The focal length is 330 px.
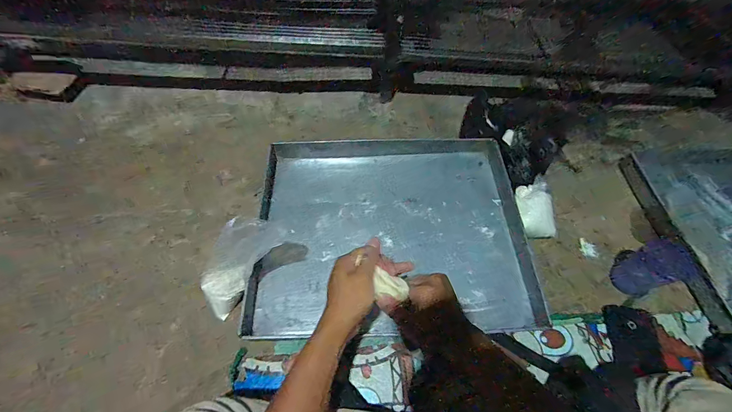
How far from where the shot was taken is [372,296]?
410 mm

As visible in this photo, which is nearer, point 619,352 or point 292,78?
point 619,352

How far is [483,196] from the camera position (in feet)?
2.353

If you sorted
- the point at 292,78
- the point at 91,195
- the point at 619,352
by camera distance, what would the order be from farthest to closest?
the point at 292,78, the point at 91,195, the point at 619,352

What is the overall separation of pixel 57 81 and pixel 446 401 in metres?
1.152

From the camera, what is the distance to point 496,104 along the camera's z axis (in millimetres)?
791

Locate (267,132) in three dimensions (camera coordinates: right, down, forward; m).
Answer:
(-0.255, -0.191, 0.845)

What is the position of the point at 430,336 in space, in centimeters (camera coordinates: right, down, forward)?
(11.1, 22.6, 56.3)

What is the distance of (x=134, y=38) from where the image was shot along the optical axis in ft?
2.802

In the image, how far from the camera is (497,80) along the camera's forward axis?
0.807 meters

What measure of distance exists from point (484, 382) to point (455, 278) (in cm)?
18.2

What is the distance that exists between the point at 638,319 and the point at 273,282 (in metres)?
0.679

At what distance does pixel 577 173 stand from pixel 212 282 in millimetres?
821

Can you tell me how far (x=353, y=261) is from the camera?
1.427 ft

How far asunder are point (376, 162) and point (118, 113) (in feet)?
2.266

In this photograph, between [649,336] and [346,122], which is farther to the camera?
[346,122]

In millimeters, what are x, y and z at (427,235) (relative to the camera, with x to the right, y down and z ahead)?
(129, 61, 682)

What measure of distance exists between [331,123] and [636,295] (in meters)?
0.759

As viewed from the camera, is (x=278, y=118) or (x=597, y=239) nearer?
(x=597, y=239)

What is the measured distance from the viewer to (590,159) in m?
0.811

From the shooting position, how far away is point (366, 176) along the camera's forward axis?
0.757m

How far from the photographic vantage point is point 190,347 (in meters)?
0.587

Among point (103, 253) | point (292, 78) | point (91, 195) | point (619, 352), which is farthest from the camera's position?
point (292, 78)
